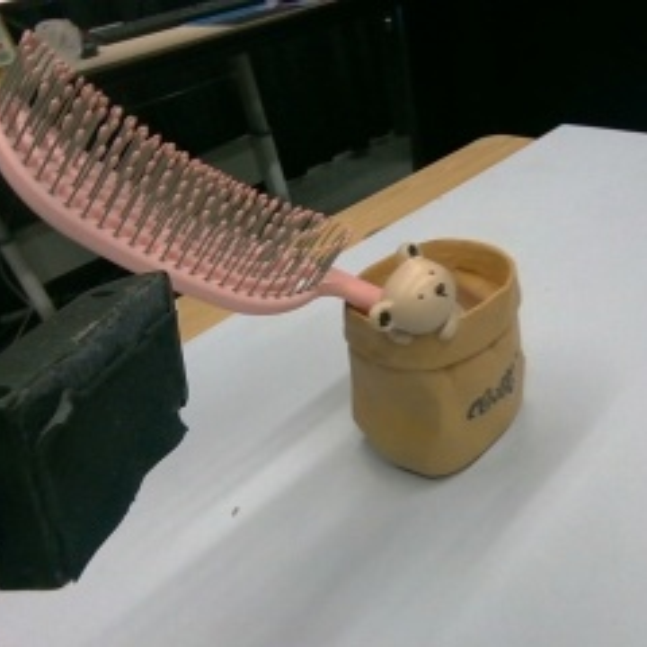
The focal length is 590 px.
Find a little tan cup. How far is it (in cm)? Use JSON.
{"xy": [440, 357], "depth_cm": 22.6}
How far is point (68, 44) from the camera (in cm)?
106.2
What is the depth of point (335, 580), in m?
0.227
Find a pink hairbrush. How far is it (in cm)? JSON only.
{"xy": [152, 195], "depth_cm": 18.1}
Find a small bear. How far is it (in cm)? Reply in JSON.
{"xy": [413, 292], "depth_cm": 20.4}
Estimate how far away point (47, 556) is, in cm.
6.6
